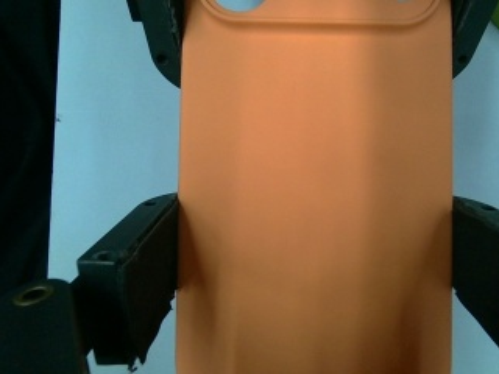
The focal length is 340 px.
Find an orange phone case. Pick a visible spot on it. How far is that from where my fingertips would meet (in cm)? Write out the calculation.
Where the fingertips would meet: at (305, 212), depth ≈ 11.2 cm
Orange phone case: at (314, 178), depth ≈ 7.9 cm
Forward = object depth - fingertip depth = 7.9 - 11.2 = -3.3 cm
Right of the fingertips ≈ -0.1 cm
Down from the fingertips ≈ -1.0 cm
Straight-line distance = √(forward² + right² + down²) = √((-3.3)² + (-0.1)² + (-1.0)²) = 3.4 cm
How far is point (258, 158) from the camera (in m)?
0.08
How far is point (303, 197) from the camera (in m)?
0.08
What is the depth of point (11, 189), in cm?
20.9
